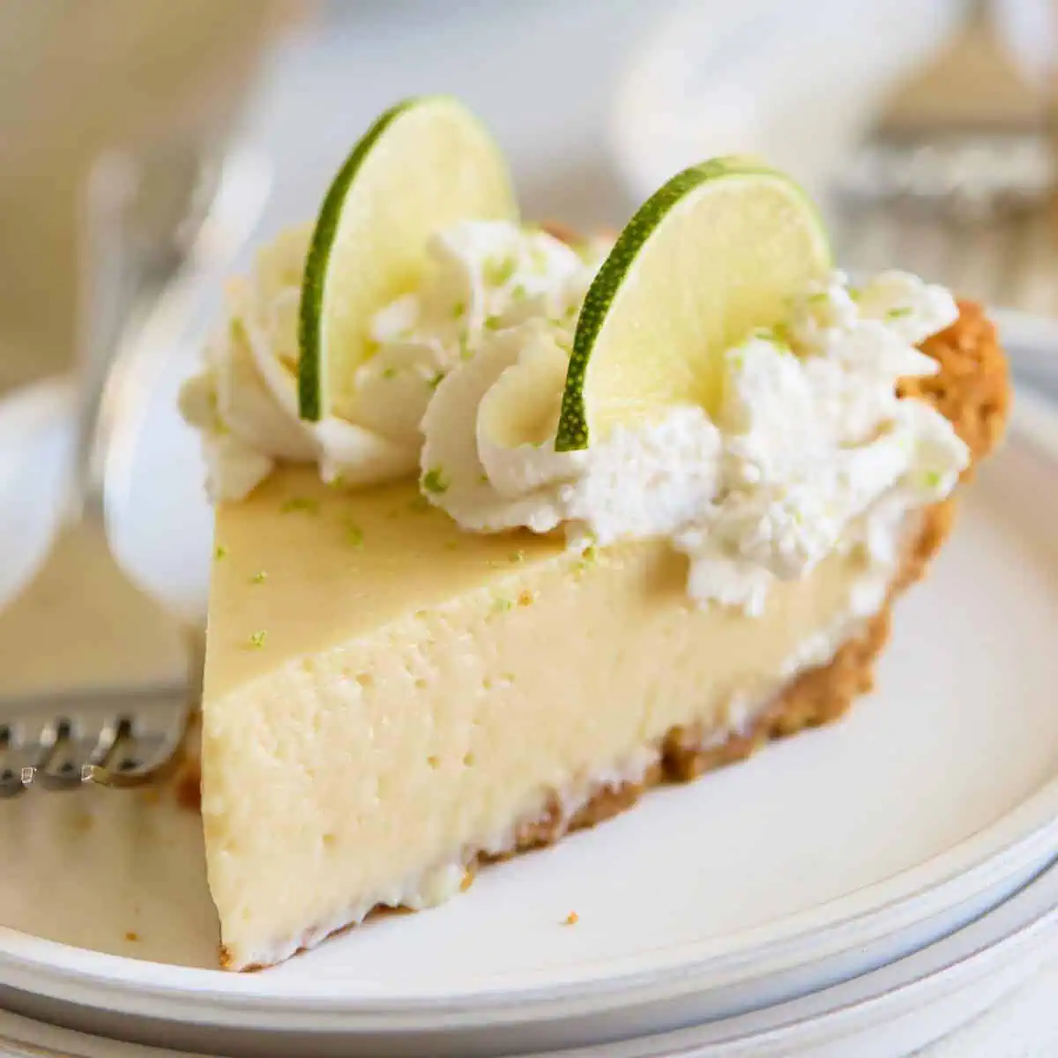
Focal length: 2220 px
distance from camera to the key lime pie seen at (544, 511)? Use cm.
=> approx. 26.2 cm
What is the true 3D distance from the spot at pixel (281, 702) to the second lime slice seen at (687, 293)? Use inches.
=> approx. 2.8 in
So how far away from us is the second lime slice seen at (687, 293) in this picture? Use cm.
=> approx. 27.0 cm
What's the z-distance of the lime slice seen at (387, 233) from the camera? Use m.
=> approx. 0.290 m
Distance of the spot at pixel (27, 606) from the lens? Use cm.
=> approx. 28.9 cm
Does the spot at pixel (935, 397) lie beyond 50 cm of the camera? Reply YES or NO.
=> NO
